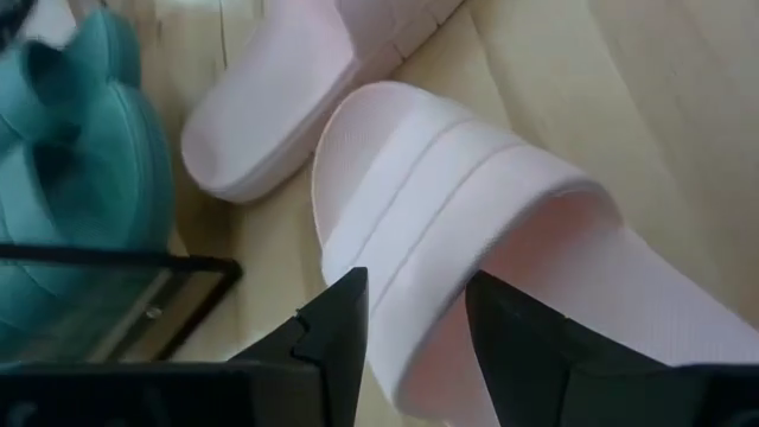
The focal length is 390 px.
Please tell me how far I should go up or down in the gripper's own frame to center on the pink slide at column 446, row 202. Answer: up by 2.1 centimetres
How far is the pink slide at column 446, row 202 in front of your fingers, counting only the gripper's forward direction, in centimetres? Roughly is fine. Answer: 1 centimetre
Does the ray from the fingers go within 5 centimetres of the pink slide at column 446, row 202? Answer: yes
